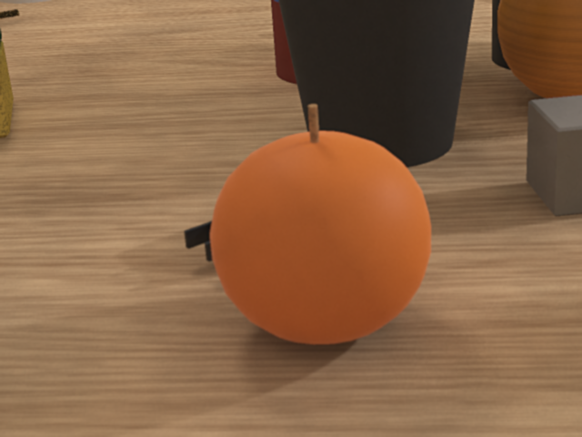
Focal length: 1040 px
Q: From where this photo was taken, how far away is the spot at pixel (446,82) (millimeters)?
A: 399 mm
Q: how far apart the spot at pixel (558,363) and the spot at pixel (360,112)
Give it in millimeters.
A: 150 mm
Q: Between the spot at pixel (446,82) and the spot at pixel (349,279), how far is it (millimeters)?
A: 158 mm
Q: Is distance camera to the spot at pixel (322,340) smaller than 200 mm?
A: no
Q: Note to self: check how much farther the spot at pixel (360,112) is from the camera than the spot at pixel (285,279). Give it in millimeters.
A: 132 mm
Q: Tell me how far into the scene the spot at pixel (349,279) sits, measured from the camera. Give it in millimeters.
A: 264 mm
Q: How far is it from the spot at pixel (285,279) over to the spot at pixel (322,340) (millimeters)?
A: 25 mm
